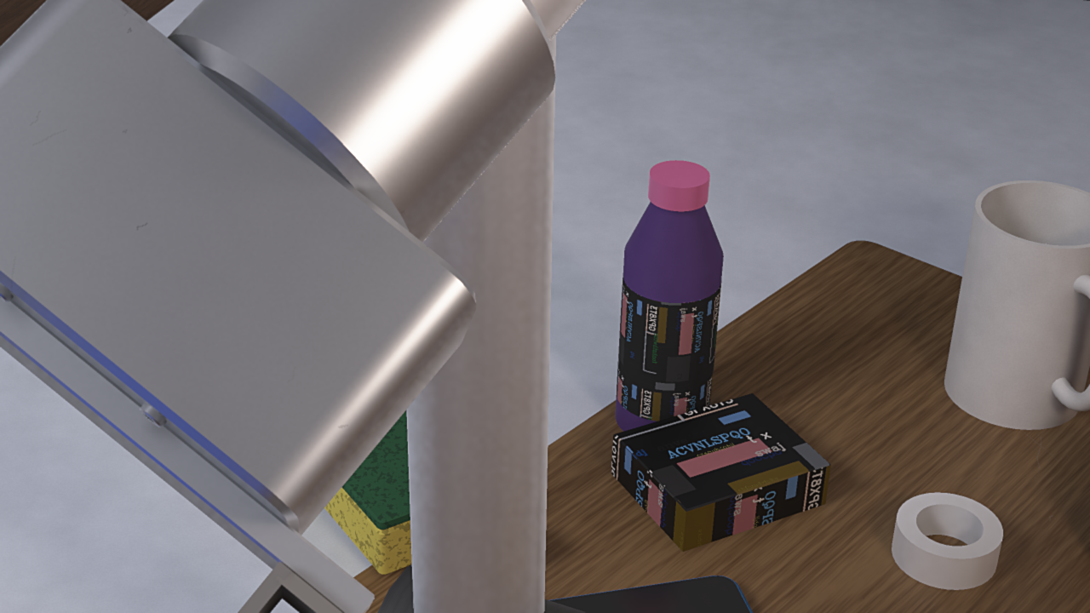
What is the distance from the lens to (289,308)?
0.972 ft

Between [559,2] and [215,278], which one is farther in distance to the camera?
[559,2]

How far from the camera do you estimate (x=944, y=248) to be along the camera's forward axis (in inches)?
43.57

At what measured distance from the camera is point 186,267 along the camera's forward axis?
29.5cm

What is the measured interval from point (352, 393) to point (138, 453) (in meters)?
0.043

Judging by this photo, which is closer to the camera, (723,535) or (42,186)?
(42,186)

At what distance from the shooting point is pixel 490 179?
0.503 m

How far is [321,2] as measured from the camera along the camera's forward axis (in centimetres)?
30.3

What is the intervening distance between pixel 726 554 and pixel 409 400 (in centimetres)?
54.1

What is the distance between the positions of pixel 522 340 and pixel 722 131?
28.76 inches

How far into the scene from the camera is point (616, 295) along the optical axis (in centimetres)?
104.7

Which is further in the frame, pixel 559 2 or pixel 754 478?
pixel 754 478

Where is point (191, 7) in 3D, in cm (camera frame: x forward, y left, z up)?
(141.8, 28.9, 24.5)

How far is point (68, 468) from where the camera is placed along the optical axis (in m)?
0.888

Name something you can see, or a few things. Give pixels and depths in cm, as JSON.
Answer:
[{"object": "box", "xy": [719, 471], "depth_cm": 85.5}]

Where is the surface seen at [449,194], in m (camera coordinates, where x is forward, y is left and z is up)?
(0.321, 0.018, 0.021)

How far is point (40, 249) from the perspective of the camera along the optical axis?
293 mm

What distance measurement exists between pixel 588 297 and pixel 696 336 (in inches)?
6.65
